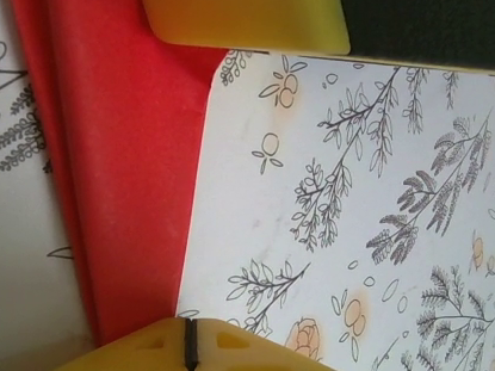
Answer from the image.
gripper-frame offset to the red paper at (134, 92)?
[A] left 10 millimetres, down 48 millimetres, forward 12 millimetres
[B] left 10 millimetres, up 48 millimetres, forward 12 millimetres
B
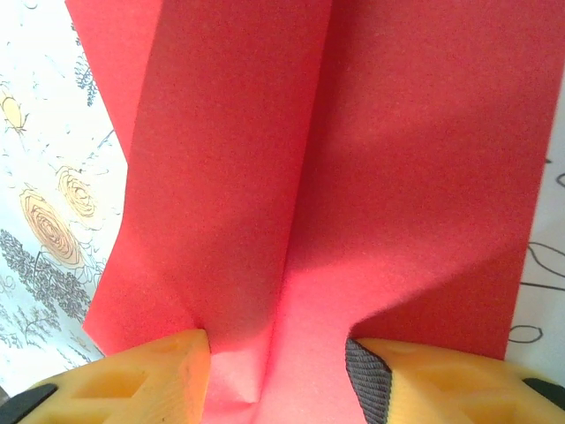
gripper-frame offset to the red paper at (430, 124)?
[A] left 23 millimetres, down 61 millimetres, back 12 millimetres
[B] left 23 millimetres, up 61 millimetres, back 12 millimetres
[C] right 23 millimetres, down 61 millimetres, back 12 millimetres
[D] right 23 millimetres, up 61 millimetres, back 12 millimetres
D
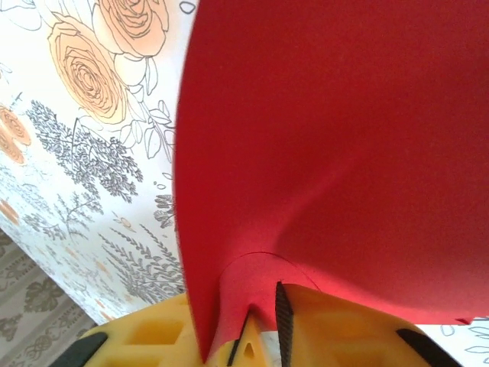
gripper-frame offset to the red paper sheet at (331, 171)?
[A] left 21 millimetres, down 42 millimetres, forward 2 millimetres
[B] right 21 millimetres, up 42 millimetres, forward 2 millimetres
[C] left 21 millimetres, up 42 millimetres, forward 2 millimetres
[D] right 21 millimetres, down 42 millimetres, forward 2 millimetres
B
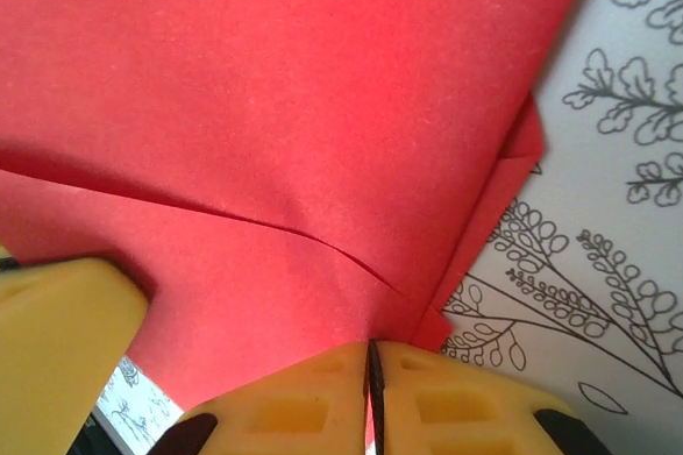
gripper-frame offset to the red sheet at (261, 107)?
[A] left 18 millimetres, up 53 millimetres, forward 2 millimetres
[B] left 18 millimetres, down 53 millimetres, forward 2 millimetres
A
